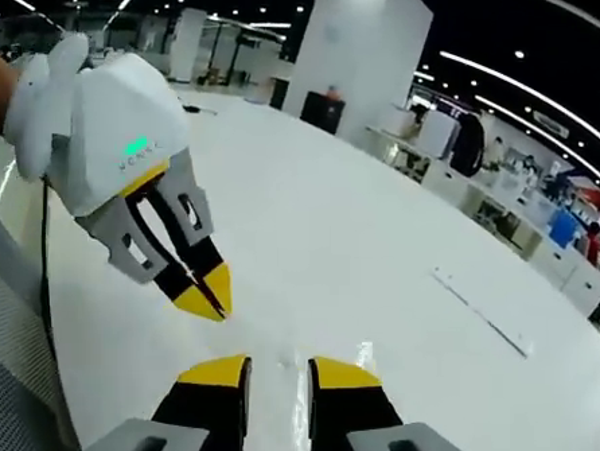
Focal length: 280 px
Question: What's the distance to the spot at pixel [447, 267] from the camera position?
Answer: Roughly 56.1cm from the viewpoint.

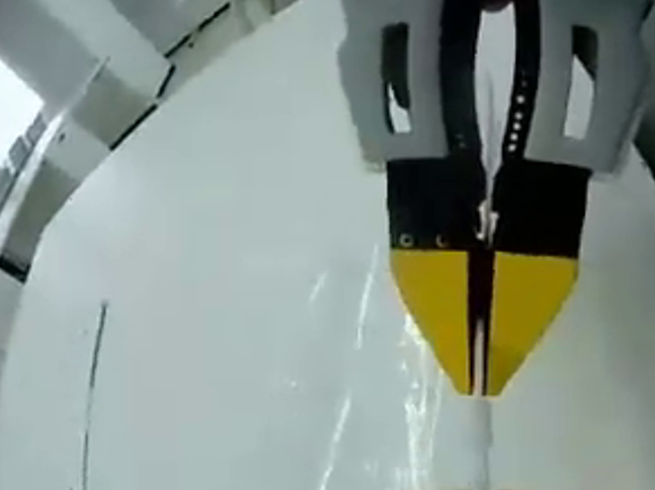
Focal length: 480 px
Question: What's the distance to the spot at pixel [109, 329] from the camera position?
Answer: Roughly 54.3cm from the viewpoint.

